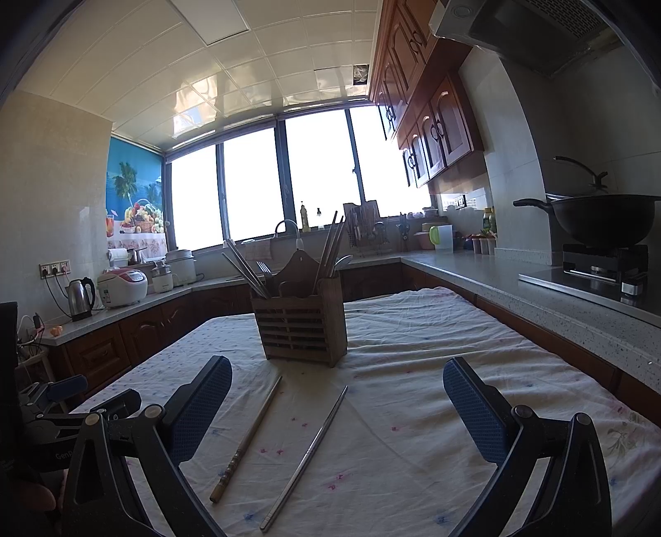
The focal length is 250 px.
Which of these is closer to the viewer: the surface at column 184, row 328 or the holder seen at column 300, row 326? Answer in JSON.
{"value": "holder seen at column 300, row 326"}

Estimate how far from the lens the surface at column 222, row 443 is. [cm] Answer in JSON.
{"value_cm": 21.2}

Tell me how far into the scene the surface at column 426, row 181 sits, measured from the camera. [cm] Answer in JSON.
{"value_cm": 147.9}

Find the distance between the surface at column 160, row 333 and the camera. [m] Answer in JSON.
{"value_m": 1.175}

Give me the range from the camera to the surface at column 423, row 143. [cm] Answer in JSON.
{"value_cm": 133.6}

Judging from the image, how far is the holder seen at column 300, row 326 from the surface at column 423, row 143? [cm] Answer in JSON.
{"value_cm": 145.8}

